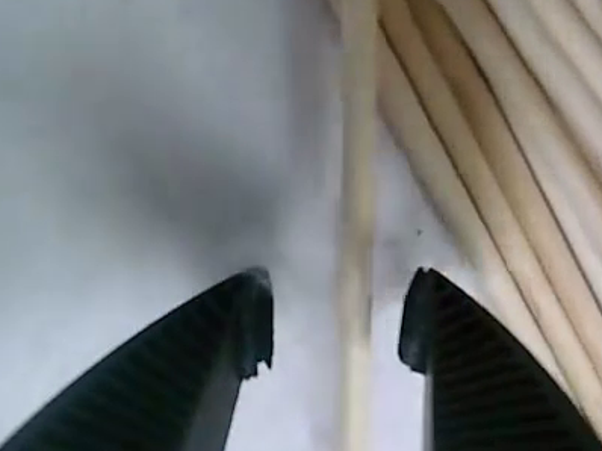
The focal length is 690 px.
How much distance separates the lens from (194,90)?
14.3 cm

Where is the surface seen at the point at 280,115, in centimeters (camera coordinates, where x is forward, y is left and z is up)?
(14.8, 0.4, 2.4)

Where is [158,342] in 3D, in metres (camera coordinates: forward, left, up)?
(0.109, 0.022, -0.018)

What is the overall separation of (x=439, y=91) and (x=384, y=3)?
2.2 cm

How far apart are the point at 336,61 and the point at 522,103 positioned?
0.04m

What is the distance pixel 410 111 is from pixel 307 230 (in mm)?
36

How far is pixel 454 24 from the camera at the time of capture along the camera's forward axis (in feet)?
0.47

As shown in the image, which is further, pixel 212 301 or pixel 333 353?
pixel 333 353

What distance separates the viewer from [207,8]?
137mm

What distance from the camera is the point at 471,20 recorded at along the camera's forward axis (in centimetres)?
14.1

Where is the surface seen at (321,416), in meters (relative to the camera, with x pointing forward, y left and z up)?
(0.175, -0.005, -0.047)

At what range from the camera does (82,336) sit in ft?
0.52

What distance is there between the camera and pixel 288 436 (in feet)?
0.58

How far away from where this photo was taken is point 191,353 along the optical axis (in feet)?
0.35

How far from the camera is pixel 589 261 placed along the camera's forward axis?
160 mm

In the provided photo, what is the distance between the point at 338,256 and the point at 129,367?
0.07m

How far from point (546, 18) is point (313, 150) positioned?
0.06 metres

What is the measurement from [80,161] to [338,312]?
0.07m

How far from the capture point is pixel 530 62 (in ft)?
0.47
